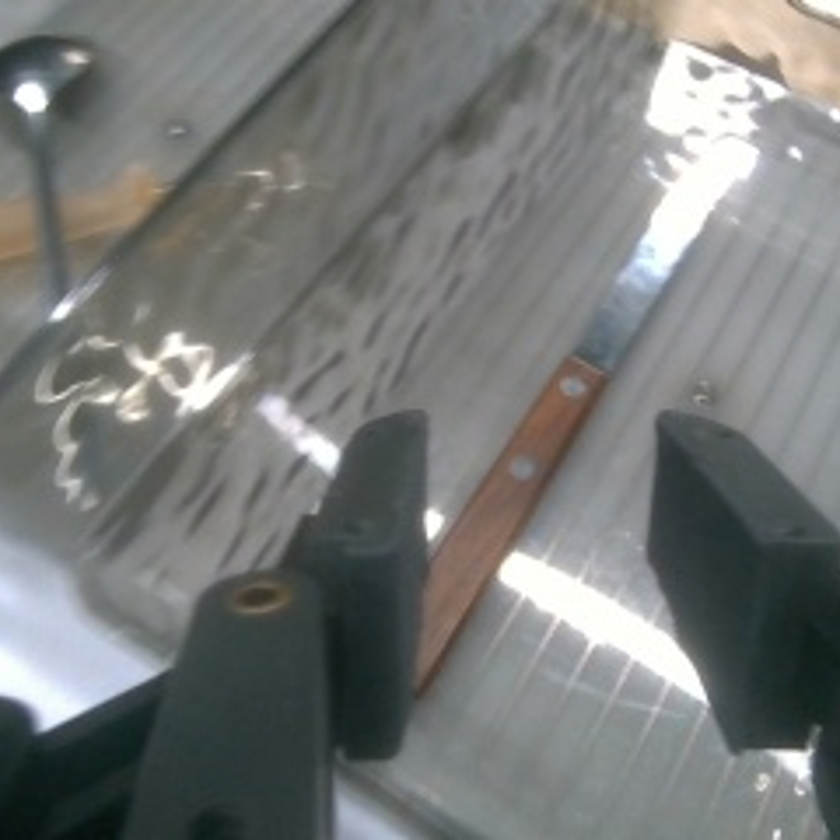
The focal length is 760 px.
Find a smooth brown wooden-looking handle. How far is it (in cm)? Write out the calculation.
Location: (484, 533)
Endpoints: (467, 505), (515, 534)
Span in the image = √((515 − 467)² + (534 − 505)²) = 56 px
True span ≈ 1.4 cm
Distance = focal length × true span / span in the image = 760 × 1.4 / 56 = 19.0 cm
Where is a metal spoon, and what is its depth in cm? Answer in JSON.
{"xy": [43, 61], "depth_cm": 24.6}
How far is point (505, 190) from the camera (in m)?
0.207
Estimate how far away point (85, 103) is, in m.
0.253
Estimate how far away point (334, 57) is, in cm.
17.1
